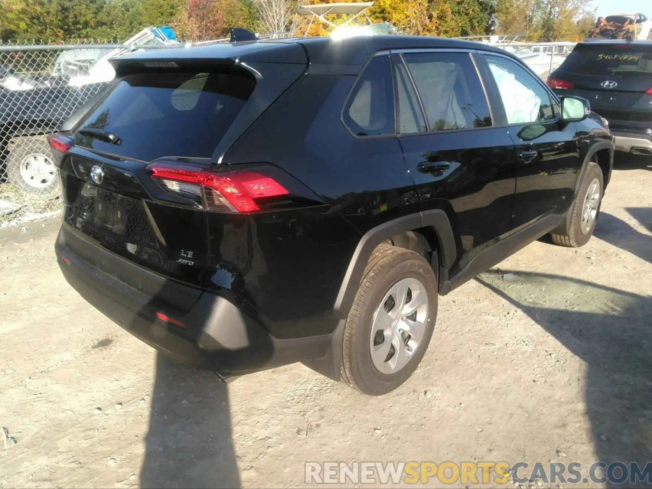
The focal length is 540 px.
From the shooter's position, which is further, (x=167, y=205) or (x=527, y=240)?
(x=527, y=240)

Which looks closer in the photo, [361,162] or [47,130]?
[361,162]

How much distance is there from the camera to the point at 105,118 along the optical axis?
287cm

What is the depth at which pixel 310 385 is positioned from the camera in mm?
3241

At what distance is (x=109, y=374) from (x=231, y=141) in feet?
6.20

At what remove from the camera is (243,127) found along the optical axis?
7.46ft

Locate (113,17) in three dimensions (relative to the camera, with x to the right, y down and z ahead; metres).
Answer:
(-18.19, -19.48, 45.93)

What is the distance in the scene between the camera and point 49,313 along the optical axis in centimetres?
406

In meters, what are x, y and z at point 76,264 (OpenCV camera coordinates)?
(-1.35, 0.11, 2.92)

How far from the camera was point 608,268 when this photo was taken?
4721 millimetres

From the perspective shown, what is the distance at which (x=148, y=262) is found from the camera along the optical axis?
2.49 meters

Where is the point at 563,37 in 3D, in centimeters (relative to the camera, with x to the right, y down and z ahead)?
(1835, -1602, 4221)

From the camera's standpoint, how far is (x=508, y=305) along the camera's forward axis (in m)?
4.12

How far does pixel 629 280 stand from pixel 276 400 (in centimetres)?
314

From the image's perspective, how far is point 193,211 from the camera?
2224mm

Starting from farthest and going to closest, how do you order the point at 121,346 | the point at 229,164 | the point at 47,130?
1. the point at 47,130
2. the point at 121,346
3. the point at 229,164

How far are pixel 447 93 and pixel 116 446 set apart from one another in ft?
8.82

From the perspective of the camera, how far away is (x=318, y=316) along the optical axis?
2.54 meters

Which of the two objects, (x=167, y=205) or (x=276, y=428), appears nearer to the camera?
(x=167, y=205)

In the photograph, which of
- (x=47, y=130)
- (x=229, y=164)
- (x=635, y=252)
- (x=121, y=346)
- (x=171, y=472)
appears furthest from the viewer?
(x=47, y=130)

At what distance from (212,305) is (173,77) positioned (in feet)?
4.00

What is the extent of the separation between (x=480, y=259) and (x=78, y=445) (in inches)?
102

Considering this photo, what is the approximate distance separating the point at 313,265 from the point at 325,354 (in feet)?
1.73
